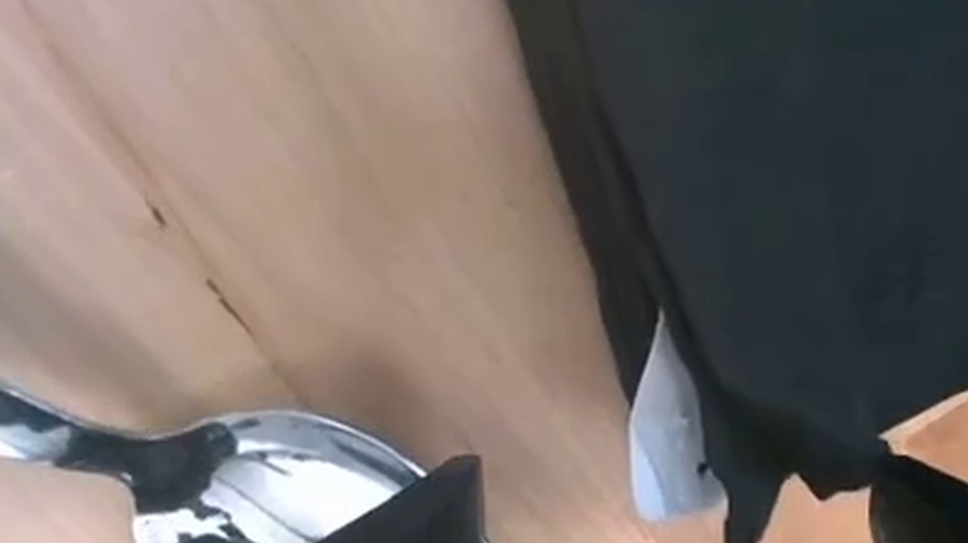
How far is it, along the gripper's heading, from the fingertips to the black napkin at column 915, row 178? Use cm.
approximately 3cm

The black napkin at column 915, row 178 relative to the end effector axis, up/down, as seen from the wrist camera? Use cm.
4cm up

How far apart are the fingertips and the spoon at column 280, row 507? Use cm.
approximately 5cm

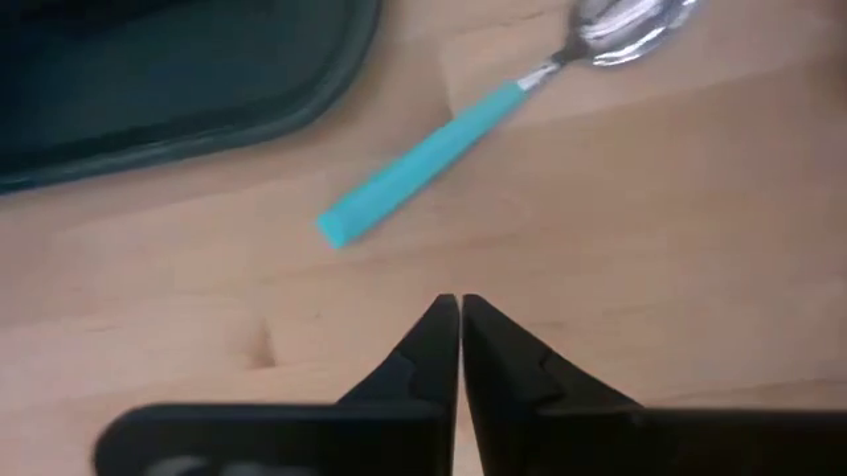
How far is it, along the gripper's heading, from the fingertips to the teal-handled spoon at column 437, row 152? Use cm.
approximately 10cm

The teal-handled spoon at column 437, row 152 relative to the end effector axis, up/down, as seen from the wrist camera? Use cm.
2cm up

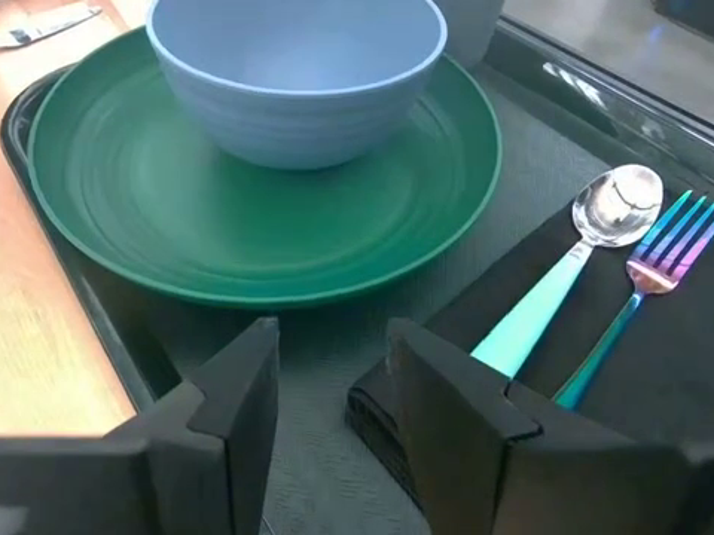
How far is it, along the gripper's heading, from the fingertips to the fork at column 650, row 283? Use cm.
approximately 13cm

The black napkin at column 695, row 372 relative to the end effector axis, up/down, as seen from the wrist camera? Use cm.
6cm down

